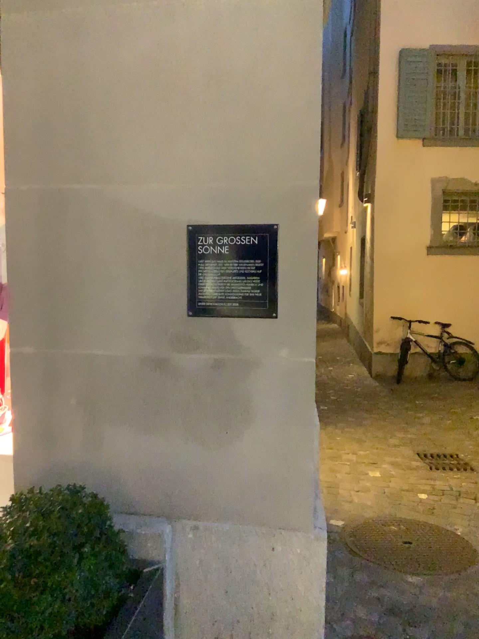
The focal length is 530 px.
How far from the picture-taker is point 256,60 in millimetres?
1535

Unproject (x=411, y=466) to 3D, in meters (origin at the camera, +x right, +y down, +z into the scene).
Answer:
(1.36, 1.21, 4.16)

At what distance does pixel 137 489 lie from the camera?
1.72 meters

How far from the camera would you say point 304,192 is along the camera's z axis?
5.16ft

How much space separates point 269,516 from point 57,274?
1.02m

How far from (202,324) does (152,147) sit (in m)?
0.56

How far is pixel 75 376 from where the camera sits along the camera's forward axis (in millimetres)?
1718

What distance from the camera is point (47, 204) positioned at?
1.69 metres

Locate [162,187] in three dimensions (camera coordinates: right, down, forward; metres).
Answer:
(-0.23, -0.38, 1.62)

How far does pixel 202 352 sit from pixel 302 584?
0.78m

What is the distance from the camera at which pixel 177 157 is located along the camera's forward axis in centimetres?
160

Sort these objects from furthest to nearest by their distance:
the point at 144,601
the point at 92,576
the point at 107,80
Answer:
the point at 107,80 > the point at 144,601 > the point at 92,576

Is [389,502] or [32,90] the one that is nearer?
[32,90]

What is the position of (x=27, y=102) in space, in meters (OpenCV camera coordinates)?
(-0.67, -0.67, 1.68)

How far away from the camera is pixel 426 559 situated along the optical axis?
8.84 feet

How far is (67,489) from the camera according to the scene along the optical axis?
152 centimetres

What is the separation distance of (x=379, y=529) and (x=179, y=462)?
185 centimetres

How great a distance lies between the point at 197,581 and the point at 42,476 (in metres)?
0.61

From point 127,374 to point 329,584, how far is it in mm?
1455

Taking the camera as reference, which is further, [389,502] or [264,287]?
[389,502]

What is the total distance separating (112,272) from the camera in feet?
5.47

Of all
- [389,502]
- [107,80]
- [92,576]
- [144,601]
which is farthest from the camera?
[389,502]
